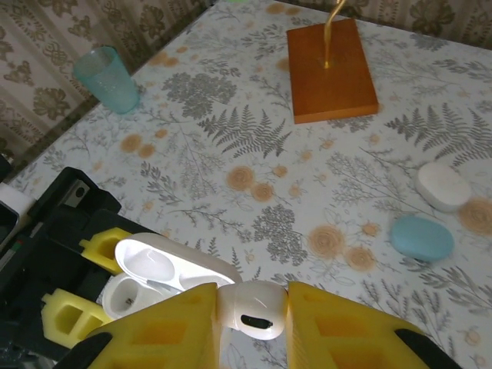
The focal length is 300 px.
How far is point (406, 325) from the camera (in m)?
0.06
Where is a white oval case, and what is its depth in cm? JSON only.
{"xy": [443, 187], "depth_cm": 33.3}
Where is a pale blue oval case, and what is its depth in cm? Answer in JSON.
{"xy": [422, 237], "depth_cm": 31.2}
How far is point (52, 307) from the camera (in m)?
0.13
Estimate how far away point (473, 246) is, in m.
0.32
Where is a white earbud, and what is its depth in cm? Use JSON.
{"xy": [258, 306], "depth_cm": 8.5}
